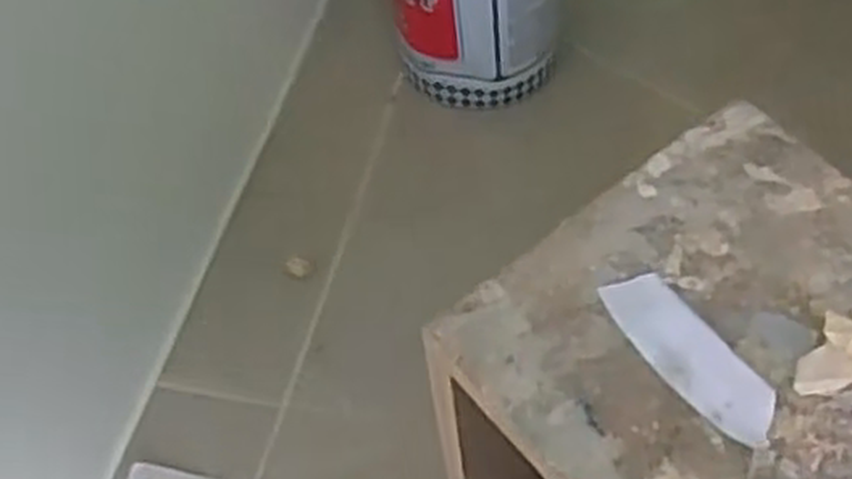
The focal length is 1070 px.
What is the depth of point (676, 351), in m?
0.491
